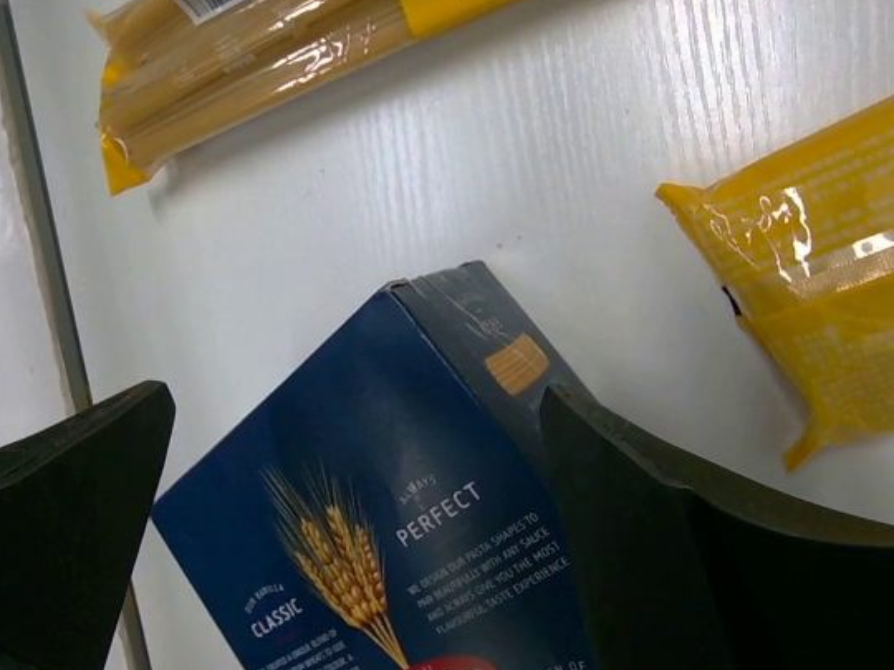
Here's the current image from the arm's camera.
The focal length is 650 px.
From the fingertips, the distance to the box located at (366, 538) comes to 5.7 centimeters.
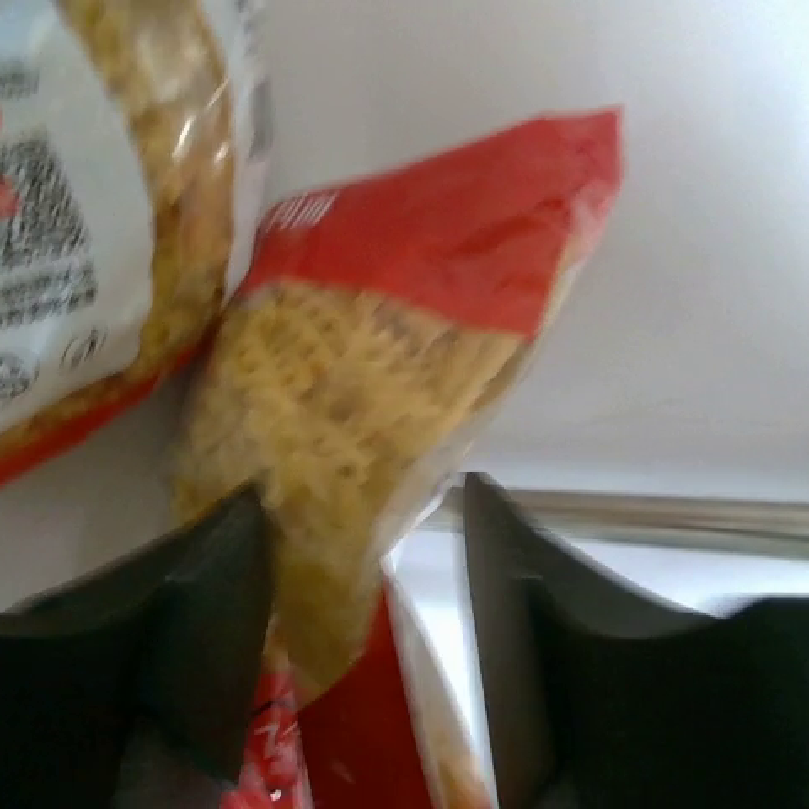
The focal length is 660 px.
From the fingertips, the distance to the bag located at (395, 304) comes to 4.1 centimeters.
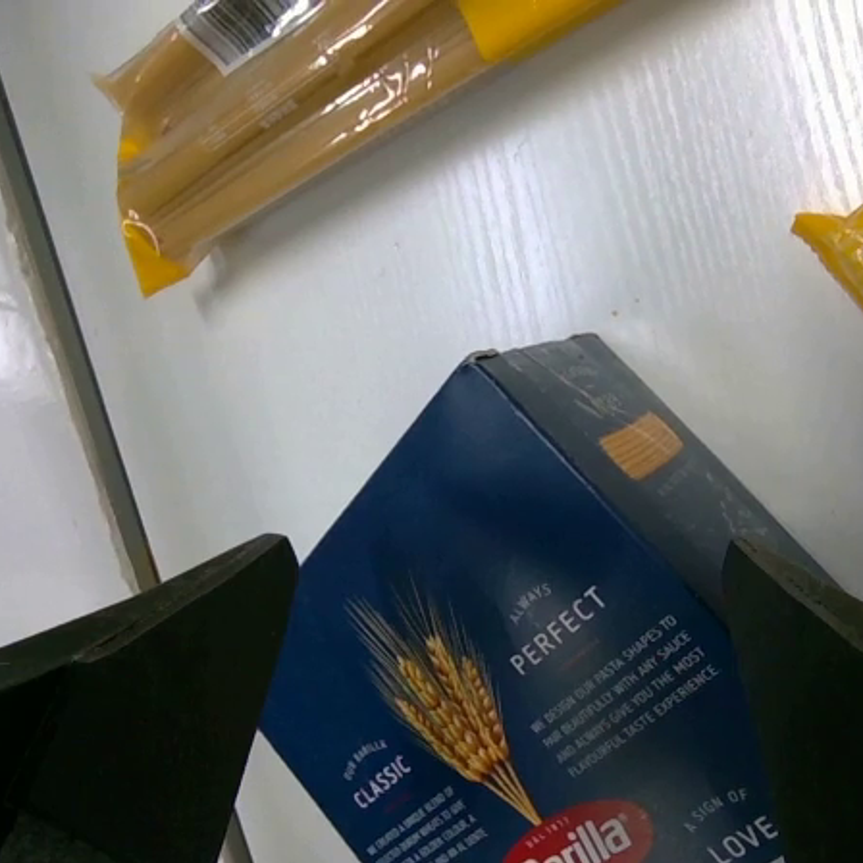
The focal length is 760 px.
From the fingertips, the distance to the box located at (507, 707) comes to 4.6 centimeters.
